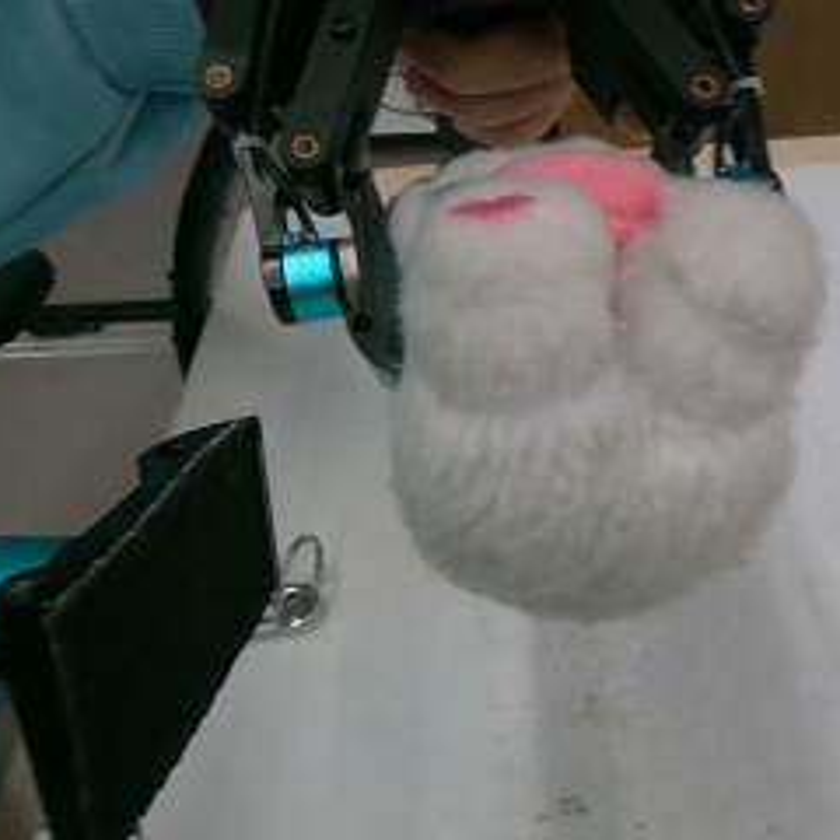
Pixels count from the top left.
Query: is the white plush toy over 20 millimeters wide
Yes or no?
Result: Yes.
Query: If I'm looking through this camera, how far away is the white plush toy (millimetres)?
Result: Its depth is about 78 millimeters.
